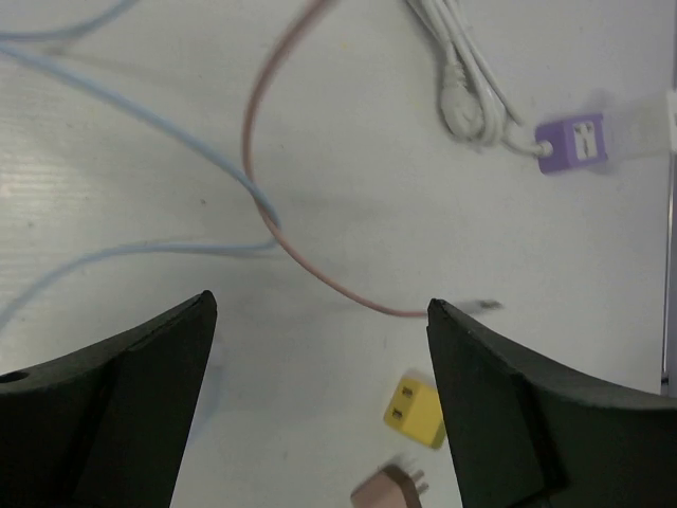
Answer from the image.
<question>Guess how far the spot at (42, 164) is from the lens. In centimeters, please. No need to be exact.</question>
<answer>21</answer>
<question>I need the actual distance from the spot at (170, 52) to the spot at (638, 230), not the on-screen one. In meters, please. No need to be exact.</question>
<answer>0.56</answer>
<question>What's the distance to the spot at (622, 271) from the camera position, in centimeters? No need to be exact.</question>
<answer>50</answer>
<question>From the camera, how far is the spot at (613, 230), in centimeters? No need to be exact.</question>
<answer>48</answer>
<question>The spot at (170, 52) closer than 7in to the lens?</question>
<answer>no</answer>
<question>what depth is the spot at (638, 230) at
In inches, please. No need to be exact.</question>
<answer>20</answer>
